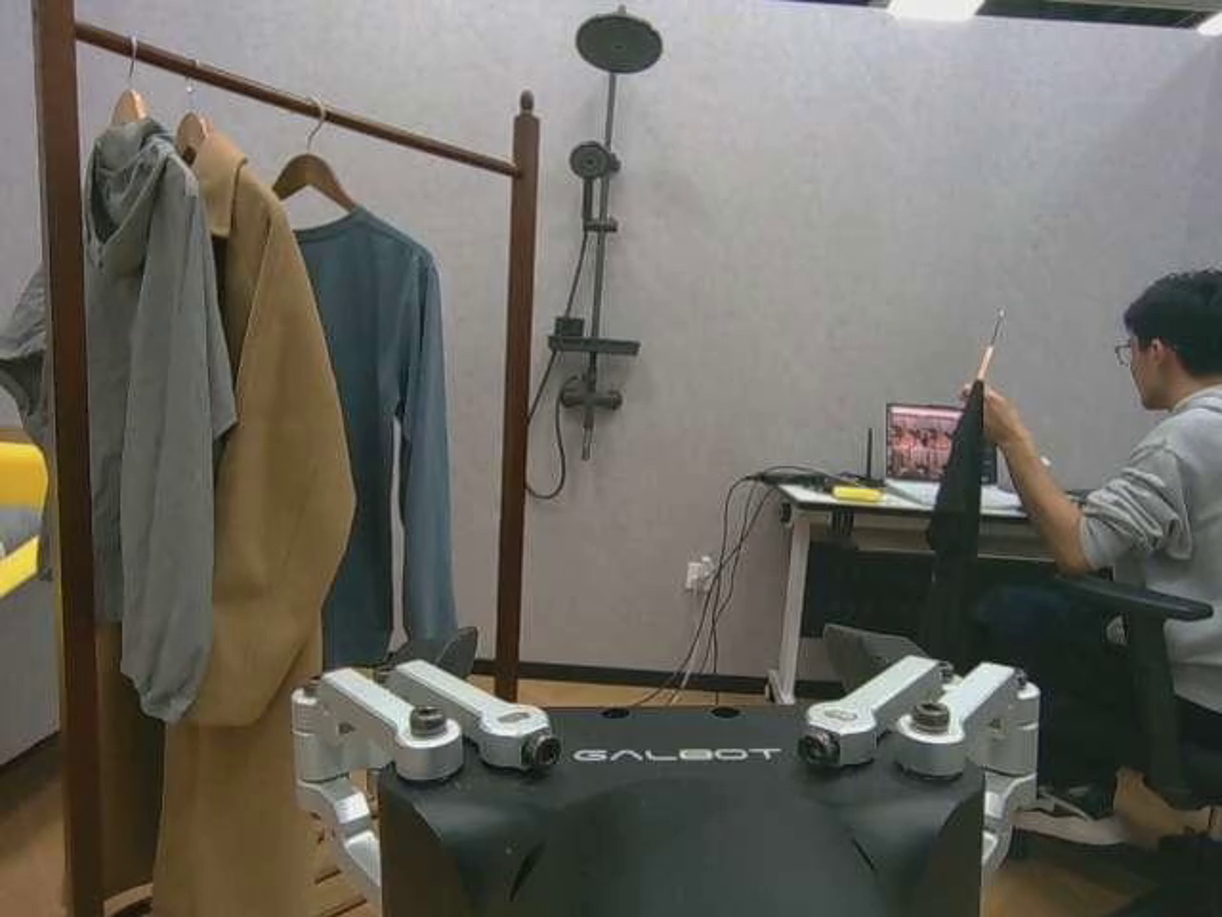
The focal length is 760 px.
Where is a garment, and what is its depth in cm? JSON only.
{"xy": [961, 505], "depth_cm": 134.1}
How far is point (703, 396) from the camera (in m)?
2.368
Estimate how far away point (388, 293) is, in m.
1.094
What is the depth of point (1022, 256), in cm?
230.7
